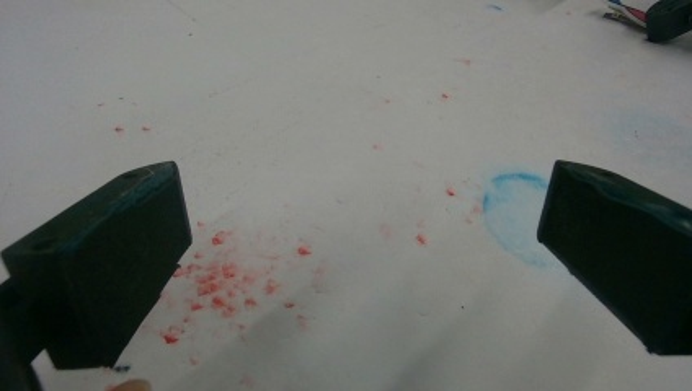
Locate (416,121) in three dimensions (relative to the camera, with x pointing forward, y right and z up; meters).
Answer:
(0.186, 0.037, 0.039)

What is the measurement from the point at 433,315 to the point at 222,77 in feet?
0.54

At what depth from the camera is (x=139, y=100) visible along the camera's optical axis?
182 millimetres

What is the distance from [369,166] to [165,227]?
0.10 m

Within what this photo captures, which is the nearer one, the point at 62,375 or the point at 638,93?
the point at 62,375

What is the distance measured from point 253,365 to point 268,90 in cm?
14.1

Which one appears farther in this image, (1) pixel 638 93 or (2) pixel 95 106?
(1) pixel 638 93

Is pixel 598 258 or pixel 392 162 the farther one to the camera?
pixel 392 162

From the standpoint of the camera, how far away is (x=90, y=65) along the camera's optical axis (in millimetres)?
197

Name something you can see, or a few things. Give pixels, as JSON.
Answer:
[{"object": "blue ring stain", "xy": [513, 215]}]

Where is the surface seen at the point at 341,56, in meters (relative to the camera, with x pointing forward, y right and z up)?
(0.220, -0.003, 0.087)

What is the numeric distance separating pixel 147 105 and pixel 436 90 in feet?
0.51

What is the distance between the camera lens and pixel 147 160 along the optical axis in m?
0.16

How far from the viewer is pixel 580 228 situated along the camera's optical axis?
0.07 meters

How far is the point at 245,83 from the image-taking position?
19.6 cm

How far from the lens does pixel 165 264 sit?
73mm

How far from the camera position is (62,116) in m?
0.17

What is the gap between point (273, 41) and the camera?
226 mm
